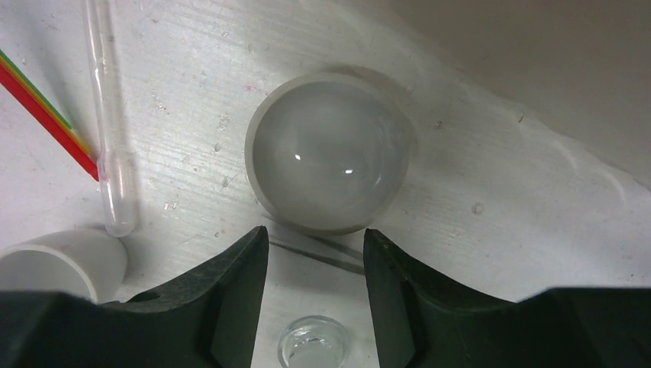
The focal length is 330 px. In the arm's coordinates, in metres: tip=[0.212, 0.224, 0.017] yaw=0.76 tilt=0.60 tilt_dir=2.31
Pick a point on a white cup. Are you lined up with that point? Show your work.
White cup: at (71, 261)
Going straight down, the gripper lands at: (316, 219)
Gap right in the image ≈ -0.094 m
Gap up in the image ≈ -0.005 m
Image right, in the arm's axes = (cos(yaw), sin(yaw)) = (cos(0.76), sin(0.76)) = (0.725, 0.689)
Image up, in the arm's axes = (-sin(yaw), cos(yaw)) = (-0.689, 0.725)
Move = gap right · image right + gap up · image up = -0.094 · (0.725, 0.689) + (-0.005) · (-0.689, 0.725) = (-0.065, -0.068) m
Goal = tip + move = (0.212, 0.224) + (-0.065, -0.068) = (0.147, 0.156) m
Length of the move = √((-0.065)² + (-0.068)²) = 0.094 m
Lined up (within 0.02 m)? 0.094 ≥ 0.02, so no
